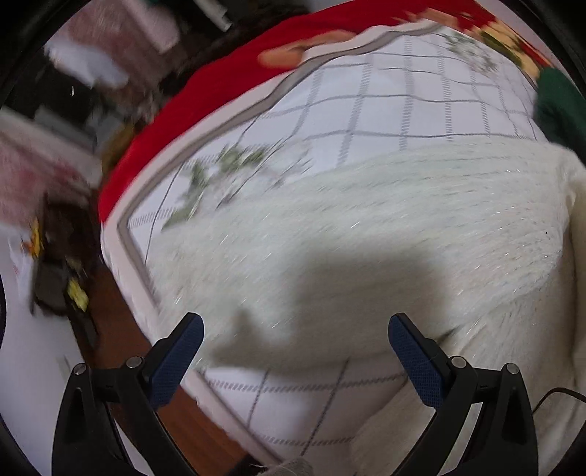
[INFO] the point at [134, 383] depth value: 5.3 centimetres.
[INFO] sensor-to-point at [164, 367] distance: 7.0 centimetres.
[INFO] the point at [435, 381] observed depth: 6.2 centimetres.
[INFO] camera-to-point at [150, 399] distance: 5.5 centimetres.
